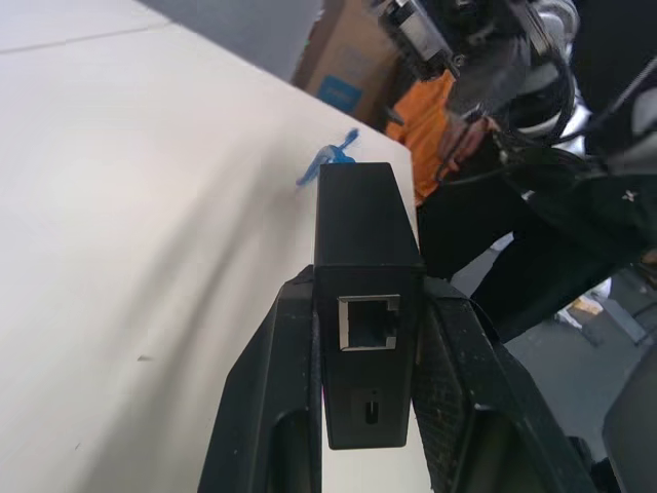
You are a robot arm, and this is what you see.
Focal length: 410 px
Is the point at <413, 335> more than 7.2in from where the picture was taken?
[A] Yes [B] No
[B]
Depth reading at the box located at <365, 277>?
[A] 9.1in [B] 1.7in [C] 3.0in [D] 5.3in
[C]
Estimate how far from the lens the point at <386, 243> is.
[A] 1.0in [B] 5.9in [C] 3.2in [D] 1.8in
[C]
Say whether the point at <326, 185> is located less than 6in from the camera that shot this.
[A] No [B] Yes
[B]
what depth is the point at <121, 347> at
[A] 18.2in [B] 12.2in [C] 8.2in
[C]
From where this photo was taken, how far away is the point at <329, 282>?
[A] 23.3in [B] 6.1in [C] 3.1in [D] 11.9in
[C]
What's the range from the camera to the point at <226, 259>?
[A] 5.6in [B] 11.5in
[B]
